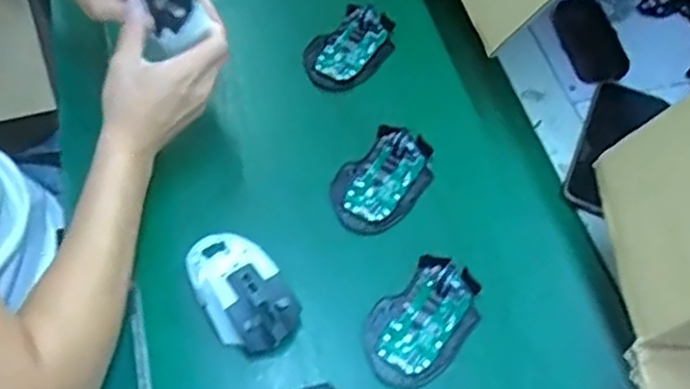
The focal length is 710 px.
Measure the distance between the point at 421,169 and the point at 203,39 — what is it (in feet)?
0.76

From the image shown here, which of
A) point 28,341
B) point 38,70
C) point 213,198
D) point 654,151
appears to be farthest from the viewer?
point 38,70

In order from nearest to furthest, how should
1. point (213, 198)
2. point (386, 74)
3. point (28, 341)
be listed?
point (28, 341), point (213, 198), point (386, 74)

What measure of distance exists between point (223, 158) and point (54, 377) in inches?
10.16

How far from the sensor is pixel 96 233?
53.5cm

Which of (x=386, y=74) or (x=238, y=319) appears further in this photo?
(x=386, y=74)

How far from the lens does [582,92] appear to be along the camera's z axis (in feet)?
2.43

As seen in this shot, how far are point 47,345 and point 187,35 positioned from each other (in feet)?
0.93

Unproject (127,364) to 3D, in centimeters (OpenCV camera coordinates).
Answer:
(-17.1, 13.3, 55.9)

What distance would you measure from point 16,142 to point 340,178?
1.267 feet

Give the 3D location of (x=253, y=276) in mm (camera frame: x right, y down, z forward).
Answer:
(-73, 65, 571)

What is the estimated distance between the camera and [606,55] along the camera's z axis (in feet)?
2.48

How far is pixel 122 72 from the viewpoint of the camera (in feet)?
1.90

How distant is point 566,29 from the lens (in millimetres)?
776

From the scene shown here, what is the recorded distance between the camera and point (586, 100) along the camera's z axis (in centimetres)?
73.5

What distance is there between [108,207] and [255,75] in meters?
0.24

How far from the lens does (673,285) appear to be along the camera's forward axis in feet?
1.50

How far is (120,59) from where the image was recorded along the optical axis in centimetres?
58.2

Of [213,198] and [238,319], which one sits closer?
[238,319]

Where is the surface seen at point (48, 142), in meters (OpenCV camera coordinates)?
(-0.339, -0.059, 0.818)

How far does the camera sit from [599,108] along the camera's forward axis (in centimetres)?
72.8

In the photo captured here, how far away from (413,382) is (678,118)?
0.28m

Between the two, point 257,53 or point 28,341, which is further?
point 257,53
